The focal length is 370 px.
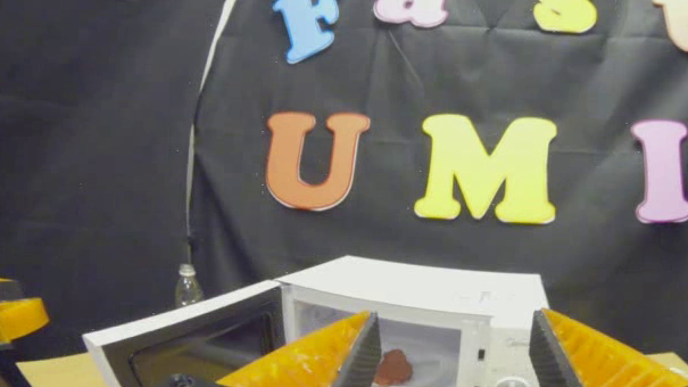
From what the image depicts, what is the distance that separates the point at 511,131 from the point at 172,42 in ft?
3.824

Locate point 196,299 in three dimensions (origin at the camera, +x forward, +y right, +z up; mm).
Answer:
(712, -328, -253)

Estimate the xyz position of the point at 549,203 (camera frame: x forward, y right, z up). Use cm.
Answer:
(81.2, 50.7, -3.4)

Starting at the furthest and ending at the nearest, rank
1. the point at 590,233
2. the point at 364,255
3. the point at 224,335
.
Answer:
the point at 364,255 > the point at 590,233 > the point at 224,335

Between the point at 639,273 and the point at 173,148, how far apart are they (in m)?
1.471

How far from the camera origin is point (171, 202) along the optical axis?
116.9 centimetres

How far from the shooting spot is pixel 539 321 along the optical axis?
11.8 cm

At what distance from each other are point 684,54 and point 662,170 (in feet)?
1.403

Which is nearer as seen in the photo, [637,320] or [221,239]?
[637,320]

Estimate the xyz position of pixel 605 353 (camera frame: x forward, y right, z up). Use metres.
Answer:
(0.084, 0.077, -0.060)

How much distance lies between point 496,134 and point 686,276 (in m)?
0.702

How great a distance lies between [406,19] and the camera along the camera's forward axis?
0.978 metres

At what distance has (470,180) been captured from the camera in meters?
0.892

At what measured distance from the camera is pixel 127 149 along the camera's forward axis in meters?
1.031

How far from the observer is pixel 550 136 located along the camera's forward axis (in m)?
0.820

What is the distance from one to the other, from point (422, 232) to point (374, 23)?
716 millimetres

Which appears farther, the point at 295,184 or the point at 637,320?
the point at 295,184

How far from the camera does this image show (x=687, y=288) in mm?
623

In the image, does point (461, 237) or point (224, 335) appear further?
point (461, 237)

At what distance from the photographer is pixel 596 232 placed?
0.751 metres

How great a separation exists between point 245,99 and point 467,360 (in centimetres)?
104.9

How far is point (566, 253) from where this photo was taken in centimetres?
78.1

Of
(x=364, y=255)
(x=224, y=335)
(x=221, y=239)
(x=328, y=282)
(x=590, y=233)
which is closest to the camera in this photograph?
(x=224, y=335)
